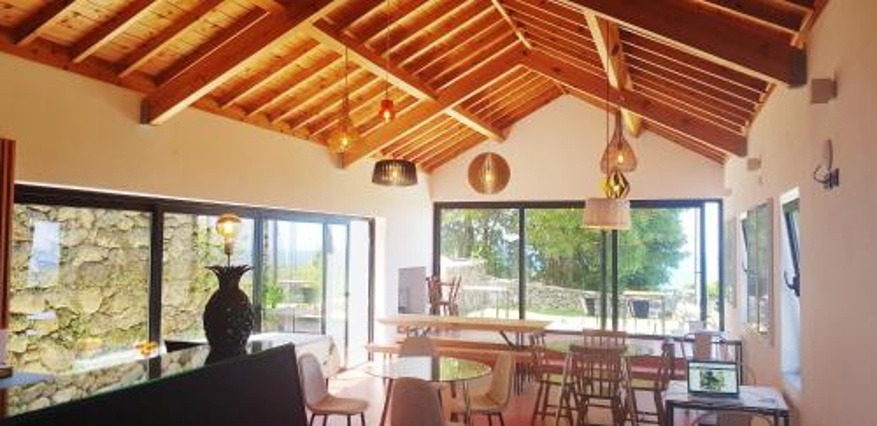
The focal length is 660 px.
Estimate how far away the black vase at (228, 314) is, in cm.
220.9
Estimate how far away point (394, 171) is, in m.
5.777
